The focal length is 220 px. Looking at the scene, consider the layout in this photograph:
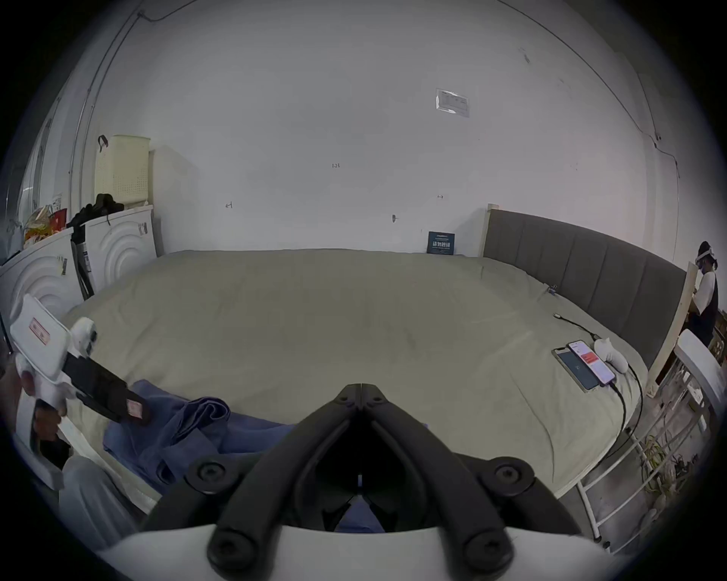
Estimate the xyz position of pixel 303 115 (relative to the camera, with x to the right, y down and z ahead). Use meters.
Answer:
(-0.332, -0.968, 0.895)

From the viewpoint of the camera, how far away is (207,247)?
3.725 feet

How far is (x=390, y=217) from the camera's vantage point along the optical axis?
1170 millimetres

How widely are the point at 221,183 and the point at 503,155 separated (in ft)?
5.825

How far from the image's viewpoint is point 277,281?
65.5cm

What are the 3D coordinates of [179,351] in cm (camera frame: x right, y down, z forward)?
(-36.6, 12.0, 31.5)

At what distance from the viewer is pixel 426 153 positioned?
103.1 cm

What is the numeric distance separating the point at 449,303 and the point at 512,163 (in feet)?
4.128

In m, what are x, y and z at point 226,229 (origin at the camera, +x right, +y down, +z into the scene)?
(-0.831, -0.378, 1.108)

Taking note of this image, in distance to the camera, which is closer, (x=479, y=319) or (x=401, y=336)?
(x=401, y=336)

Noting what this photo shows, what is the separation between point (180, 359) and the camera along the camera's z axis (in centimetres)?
29.7

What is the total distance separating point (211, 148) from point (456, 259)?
1.576m

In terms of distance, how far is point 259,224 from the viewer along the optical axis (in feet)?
3.675

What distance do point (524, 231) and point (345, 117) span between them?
1.094m

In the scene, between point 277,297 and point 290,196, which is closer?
point 277,297

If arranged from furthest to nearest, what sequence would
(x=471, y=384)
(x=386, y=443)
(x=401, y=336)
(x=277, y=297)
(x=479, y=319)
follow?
(x=277, y=297)
(x=479, y=319)
(x=401, y=336)
(x=471, y=384)
(x=386, y=443)

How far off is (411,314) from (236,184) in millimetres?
1200

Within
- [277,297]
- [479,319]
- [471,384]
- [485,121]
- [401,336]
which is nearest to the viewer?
[471,384]

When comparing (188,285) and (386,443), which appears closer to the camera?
(386,443)

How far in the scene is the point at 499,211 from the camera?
1.024 meters

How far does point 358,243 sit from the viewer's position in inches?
47.74

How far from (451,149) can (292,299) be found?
1.203m

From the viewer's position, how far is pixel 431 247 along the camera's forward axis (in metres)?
1.251
